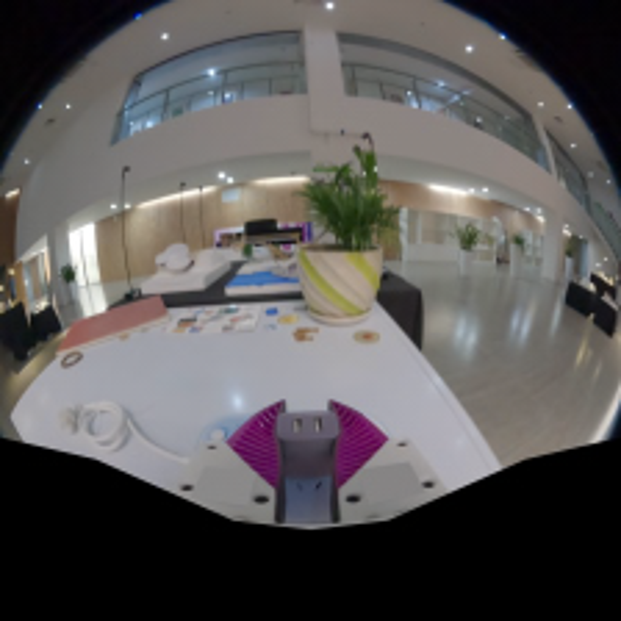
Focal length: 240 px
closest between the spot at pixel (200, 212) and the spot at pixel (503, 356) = the spot at pixel (503, 356)
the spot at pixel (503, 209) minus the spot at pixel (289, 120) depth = 2.34 meters
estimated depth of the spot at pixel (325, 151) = 3.05 meters
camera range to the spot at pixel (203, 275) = 0.93 meters
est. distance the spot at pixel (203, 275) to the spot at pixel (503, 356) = 2.31 meters
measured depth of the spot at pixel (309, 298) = 0.49 meters
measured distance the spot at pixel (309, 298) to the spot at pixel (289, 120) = 3.53 meters
